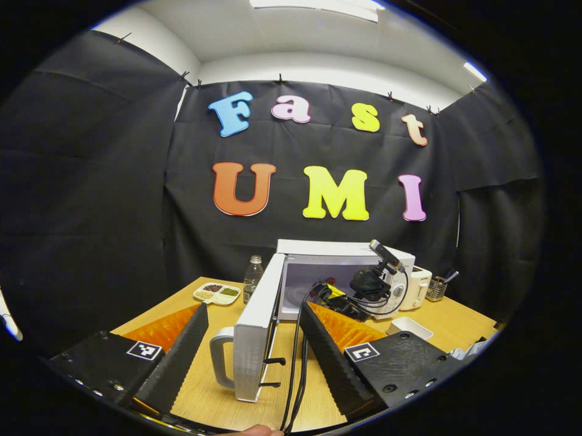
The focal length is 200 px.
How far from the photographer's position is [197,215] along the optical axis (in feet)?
2.732

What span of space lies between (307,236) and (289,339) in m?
0.583

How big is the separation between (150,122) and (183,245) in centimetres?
72.0

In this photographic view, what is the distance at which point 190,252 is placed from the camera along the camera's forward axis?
2.739ft

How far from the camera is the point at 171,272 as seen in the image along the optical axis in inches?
31.98

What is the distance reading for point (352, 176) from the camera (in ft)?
3.162

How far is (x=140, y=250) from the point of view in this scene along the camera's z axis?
63.7 centimetres

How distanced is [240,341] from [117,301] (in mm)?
781

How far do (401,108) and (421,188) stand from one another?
2.185 feet

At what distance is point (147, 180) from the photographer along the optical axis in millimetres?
668

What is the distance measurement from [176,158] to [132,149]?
257 mm

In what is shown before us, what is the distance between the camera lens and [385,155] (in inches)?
38.31

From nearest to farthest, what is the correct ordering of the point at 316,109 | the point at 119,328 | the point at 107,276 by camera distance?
1. the point at 119,328
2. the point at 107,276
3. the point at 316,109

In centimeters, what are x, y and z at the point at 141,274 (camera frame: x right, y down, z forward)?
(-64.3, 28.4, 63.0)

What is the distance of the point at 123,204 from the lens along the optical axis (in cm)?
55.9

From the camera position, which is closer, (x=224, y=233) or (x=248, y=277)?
(x=248, y=277)

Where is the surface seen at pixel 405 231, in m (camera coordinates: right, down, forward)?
(0.636, 0.076, 0.931)

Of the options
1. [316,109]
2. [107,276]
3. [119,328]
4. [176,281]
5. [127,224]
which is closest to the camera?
[119,328]

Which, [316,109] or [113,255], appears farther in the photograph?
[316,109]

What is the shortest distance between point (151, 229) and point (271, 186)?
0.616 m

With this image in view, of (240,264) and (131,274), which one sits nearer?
(131,274)

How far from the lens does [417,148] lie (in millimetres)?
968

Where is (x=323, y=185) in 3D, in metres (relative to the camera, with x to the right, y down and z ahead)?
(0.165, -0.182, 0.949)
